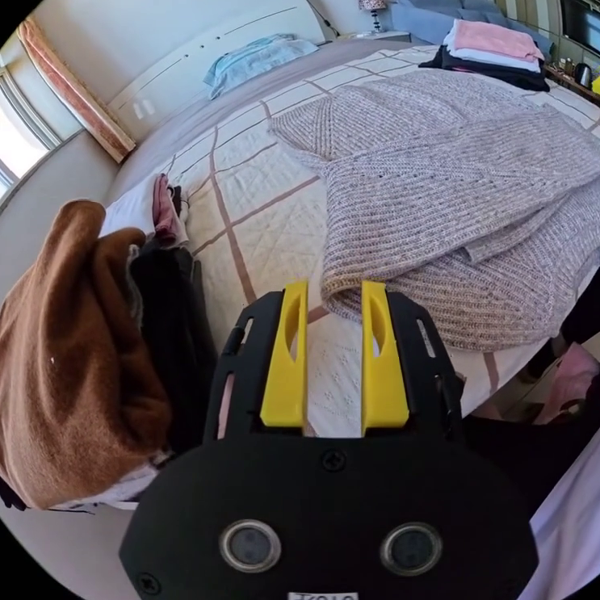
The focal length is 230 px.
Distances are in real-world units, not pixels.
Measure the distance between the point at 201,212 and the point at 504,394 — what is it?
106.7 cm

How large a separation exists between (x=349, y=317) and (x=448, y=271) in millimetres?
109

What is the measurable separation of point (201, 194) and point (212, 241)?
182 millimetres

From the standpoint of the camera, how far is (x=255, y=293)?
0.278m

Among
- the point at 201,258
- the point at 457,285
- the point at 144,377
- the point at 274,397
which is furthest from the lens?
the point at 201,258

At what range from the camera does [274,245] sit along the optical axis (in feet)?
0.983

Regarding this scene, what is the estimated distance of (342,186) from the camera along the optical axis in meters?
0.250

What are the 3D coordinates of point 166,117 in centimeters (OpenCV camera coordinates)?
(-130.3, -165.0, 147.9)

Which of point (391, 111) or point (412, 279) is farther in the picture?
point (391, 111)

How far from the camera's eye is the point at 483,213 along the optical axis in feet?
0.587

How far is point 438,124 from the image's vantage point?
0.268 meters

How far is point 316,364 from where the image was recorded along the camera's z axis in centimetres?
22.2

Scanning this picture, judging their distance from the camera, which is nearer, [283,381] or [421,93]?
[283,381]

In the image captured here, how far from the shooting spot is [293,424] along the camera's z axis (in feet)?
0.209

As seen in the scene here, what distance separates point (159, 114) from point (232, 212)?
7.832 ft

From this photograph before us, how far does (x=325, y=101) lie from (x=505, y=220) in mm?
525

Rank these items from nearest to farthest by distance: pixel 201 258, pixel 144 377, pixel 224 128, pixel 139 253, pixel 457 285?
pixel 144 377 → pixel 457 285 → pixel 139 253 → pixel 201 258 → pixel 224 128

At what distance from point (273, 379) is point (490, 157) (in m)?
0.384

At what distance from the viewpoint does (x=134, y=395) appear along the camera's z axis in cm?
12.2

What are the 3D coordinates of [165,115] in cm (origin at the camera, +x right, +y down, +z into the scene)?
(-135.6, -171.6, 150.1)

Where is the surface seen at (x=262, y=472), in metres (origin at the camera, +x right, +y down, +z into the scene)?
(-0.010, 0.043, 0.047)

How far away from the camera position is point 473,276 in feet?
0.591
